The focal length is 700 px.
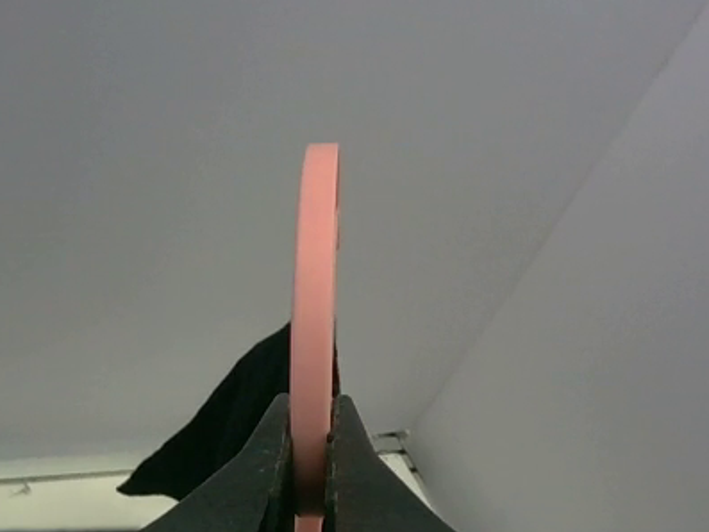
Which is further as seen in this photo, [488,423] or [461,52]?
[488,423]

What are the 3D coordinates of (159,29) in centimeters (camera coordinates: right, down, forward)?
(-12.8, -15.5, 47.2)

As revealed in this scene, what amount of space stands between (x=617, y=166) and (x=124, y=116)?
49.5cm

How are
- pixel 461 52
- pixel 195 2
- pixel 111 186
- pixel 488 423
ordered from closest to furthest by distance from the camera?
pixel 195 2, pixel 111 186, pixel 461 52, pixel 488 423

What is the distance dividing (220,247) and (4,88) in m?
0.209

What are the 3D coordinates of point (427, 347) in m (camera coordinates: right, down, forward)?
(0.087, 0.097, 0.824)

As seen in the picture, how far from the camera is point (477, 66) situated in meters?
0.604

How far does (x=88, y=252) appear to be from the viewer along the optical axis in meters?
0.548

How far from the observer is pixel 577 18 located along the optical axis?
0.619m

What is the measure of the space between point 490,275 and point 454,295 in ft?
0.152

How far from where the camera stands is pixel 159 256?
58.0 centimetres

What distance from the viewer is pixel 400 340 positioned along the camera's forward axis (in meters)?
0.790

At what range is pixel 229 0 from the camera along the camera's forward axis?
48.1cm

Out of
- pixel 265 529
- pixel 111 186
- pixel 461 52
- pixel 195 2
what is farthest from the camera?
pixel 461 52

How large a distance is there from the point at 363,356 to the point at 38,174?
1.327 ft

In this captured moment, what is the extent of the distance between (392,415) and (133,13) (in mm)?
583

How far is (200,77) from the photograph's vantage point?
0.504 meters

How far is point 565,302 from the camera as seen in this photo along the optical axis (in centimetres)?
76.4

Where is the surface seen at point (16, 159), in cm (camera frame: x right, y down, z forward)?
(-23.1, -7.2, 48.1)

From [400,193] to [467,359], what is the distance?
300 millimetres

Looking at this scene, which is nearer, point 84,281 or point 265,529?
point 265,529

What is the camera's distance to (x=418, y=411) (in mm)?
905
